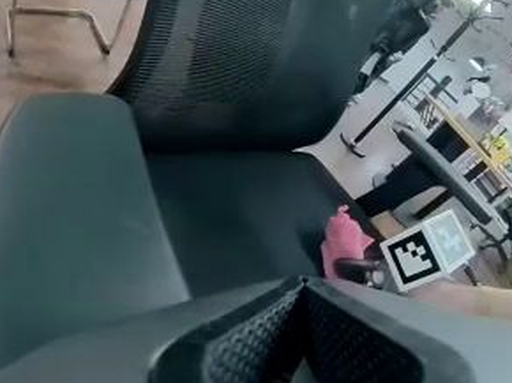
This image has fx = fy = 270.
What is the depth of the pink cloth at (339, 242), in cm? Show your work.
True span ~ 8.1 cm
Opposite edges: (323, 259), (358, 224)
Span in pixels = sqrt((358 - 323)**2 + (259 - 224)**2) = 49 px
Depth = focal length * true span / span in pixels = 270 * 8.1 / 49 = 44.6 cm
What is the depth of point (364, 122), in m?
2.843
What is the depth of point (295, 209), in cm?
47.1
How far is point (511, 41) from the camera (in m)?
3.188
